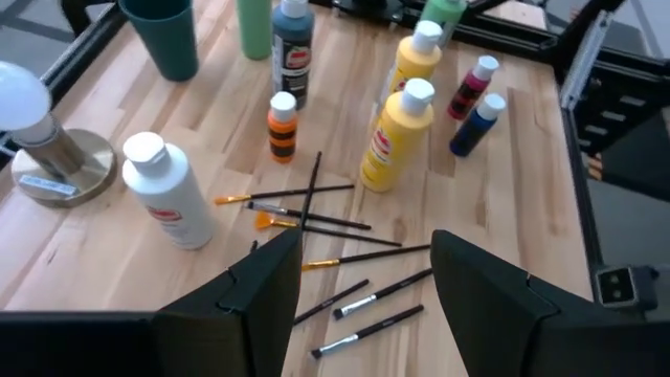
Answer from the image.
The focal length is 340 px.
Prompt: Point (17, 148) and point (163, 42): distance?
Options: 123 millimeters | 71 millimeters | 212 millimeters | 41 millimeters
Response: 212 millimeters

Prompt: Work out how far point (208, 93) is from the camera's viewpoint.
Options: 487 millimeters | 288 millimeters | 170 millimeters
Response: 487 millimeters

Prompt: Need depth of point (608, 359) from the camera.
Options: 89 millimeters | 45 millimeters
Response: 45 millimeters

